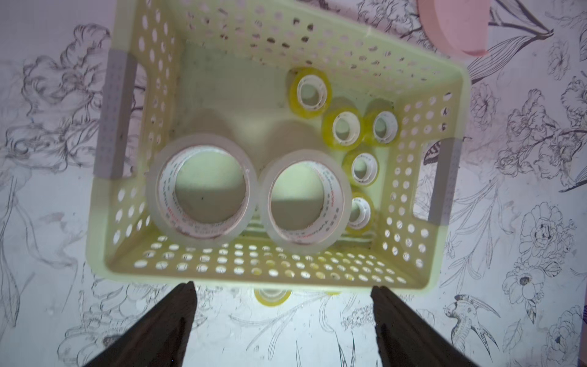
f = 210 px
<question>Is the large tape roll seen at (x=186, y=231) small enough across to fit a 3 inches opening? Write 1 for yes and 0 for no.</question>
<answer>0</answer>
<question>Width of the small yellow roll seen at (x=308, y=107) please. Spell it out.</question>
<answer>two inches</answer>
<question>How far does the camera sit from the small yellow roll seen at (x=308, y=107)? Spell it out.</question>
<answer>nine inches</answer>
